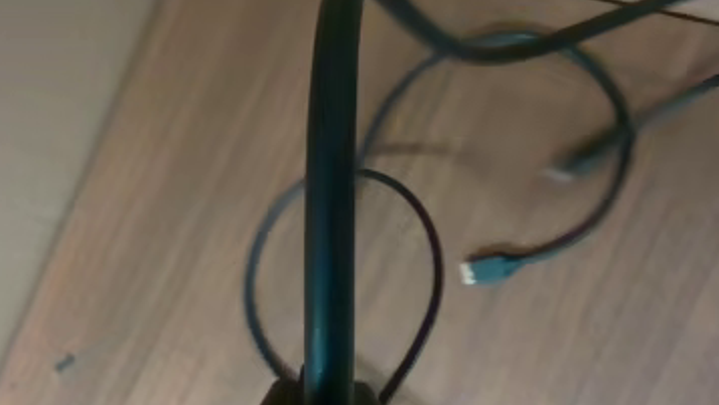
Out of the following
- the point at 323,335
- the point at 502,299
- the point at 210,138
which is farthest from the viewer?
the point at 210,138

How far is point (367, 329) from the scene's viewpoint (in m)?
0.409

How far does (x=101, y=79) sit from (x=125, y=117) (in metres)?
0.035

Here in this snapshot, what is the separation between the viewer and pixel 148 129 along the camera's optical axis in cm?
50.5

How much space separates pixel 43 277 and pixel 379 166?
302 millimetres

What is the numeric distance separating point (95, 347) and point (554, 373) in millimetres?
332

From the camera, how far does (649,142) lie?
1.197ft

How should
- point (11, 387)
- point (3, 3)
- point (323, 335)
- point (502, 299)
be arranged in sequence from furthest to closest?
point (11, 387)
point (3, 3)
point (502, 299)
point (323, 335)

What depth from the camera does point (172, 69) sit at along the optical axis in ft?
1.660

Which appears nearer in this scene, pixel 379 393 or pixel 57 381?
pixel 379 393

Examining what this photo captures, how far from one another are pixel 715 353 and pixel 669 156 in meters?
0.104

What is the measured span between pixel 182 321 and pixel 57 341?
12.3 cm

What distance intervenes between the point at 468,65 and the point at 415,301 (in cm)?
15.0

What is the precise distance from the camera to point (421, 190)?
410 millimetres

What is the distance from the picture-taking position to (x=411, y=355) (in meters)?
0.396

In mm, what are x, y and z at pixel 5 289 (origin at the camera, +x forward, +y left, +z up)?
(505, 281, -69)

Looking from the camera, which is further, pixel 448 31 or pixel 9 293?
pixel 9 293

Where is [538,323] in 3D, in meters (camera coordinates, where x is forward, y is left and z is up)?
(0.372, -0.099, -0.067)

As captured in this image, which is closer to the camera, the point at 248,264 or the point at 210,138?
the point at 248,264

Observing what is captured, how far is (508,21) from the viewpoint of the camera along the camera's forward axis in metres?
0.405

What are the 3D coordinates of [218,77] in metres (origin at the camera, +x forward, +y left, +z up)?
(0.487, 0.107, 0.095)

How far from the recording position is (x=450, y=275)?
395 mm

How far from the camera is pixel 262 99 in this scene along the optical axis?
0.468 metres
